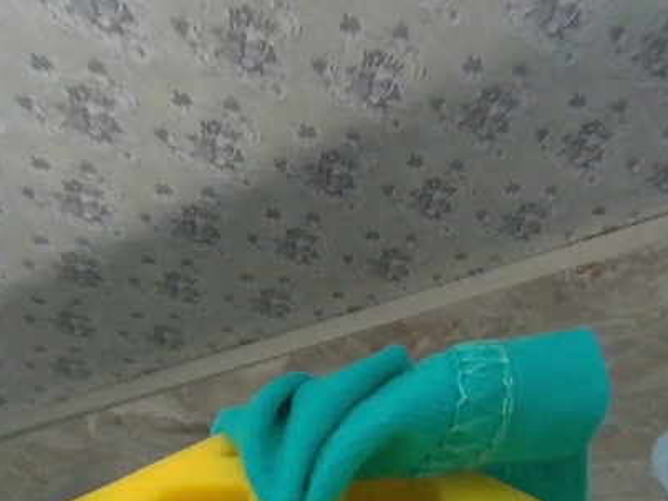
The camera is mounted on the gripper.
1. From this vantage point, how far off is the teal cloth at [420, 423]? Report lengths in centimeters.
Approximately 7.0 cm.
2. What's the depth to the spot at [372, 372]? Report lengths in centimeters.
7.5 cm.
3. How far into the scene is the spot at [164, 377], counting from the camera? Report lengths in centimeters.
64.8 cm.
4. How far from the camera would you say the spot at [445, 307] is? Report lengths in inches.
About 22.3 in.
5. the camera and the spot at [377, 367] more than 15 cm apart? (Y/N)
N
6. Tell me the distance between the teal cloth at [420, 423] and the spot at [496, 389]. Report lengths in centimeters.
Best guess: 0.9 cm.
